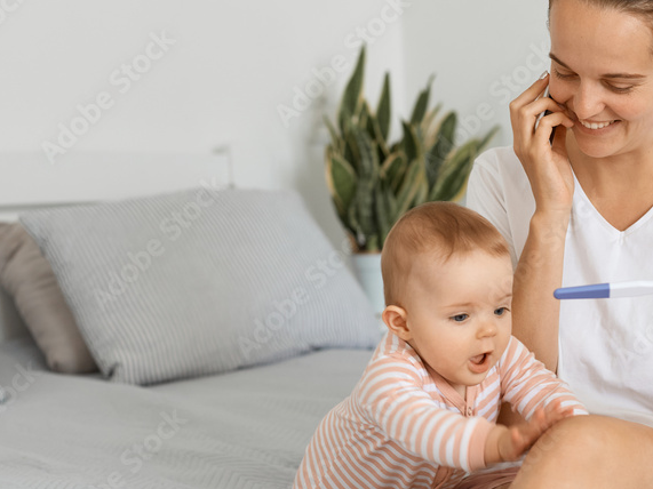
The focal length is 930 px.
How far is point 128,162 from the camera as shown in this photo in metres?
2.73

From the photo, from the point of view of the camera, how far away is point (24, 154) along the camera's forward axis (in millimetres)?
2570

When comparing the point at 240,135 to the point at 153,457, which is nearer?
the point at 153,457

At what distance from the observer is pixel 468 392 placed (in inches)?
45.8

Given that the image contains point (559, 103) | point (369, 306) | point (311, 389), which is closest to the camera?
point (559, 103)

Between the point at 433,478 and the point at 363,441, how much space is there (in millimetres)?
111

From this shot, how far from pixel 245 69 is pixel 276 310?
1.05 meters

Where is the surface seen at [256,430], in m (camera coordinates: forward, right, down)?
(1.77, -0.13, 0.35)

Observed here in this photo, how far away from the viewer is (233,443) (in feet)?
5.60

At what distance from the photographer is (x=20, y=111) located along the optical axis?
2587 millimetres

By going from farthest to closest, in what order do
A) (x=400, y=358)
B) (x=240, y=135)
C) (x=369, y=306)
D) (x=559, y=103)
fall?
1. (x=240, y=135)
2. (x=369, y=306)
3. (x=559, y=103)
4. (x=400, y=358)

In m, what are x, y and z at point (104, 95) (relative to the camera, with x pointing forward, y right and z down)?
(2.75, -0.63, -0.42)

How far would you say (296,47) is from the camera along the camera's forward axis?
3212 mm

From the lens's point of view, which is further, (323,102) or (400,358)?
(323,102)

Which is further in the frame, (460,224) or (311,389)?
(311,389)

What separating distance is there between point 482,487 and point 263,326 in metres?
1.18

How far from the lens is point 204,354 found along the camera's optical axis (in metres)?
2.23

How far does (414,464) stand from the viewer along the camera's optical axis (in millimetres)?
1104

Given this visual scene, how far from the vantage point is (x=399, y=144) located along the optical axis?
3047 millimetres

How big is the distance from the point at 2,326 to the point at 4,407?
0.56m

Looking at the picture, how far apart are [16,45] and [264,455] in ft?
4.90

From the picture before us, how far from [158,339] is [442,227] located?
123 cm

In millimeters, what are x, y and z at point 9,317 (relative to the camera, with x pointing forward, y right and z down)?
(2527, -828, 193)
